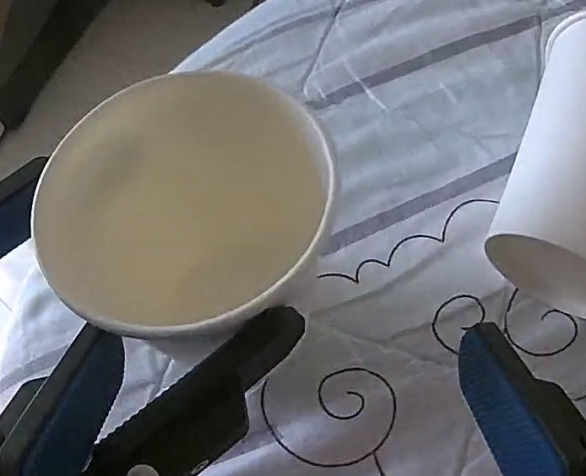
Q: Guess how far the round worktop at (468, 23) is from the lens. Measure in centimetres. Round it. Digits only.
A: 23
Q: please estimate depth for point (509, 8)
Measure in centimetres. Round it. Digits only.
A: 23
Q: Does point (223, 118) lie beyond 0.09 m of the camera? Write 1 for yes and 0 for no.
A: 1
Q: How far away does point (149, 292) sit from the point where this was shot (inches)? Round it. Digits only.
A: 5
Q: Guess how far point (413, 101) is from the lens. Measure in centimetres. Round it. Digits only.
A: 22
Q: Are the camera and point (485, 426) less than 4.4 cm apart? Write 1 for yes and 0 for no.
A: 0
